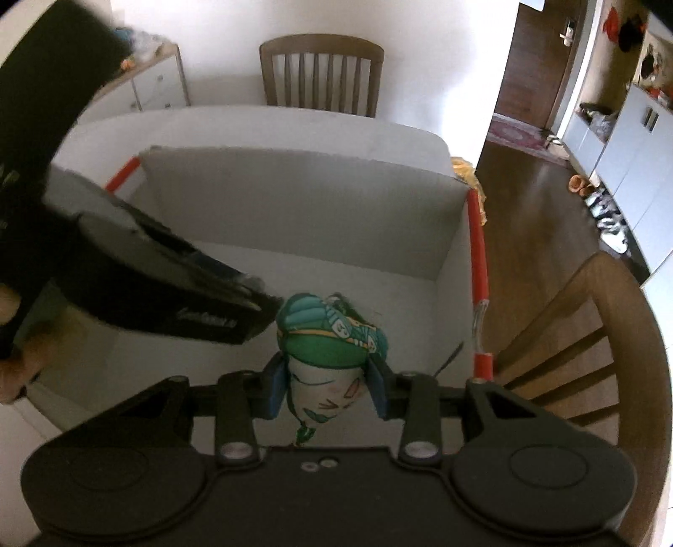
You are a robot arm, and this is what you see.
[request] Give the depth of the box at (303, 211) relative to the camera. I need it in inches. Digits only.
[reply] 9.7
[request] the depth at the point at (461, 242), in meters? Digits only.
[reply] 0.196
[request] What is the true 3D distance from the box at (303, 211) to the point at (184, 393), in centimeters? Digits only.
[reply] 19.5
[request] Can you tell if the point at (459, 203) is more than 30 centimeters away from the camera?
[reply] No
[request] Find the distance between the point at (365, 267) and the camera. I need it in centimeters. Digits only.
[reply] 28.6
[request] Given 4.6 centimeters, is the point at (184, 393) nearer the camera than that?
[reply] No
